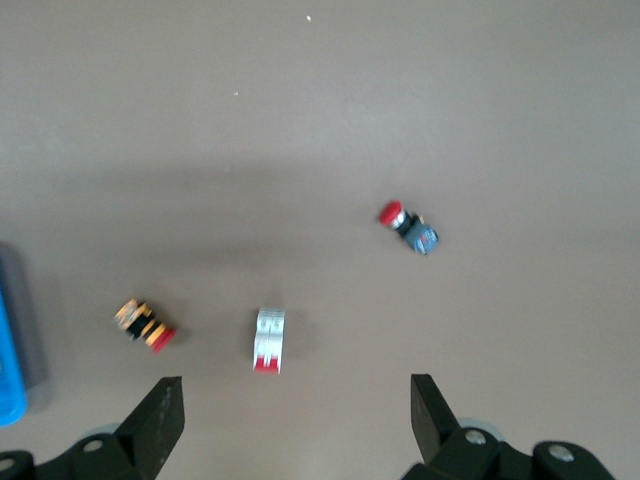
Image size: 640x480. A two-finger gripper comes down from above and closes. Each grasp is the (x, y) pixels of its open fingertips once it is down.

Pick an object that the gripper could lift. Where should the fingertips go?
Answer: [[144, 348], [158, 295]]

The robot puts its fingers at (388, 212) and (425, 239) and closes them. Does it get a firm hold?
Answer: No

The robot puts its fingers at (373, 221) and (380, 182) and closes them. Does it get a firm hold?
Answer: No

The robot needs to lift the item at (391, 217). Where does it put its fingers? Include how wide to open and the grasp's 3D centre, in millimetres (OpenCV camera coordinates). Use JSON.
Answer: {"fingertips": [[394, 243], [421, 209]], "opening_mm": 58, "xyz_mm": [117, -20, 526]}

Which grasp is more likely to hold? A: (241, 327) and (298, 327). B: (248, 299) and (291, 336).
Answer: A

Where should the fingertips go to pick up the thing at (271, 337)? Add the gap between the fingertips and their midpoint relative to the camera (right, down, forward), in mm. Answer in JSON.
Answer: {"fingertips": [[248, 338], [290, 340]], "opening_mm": 56, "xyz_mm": [-71, 131, 518]}

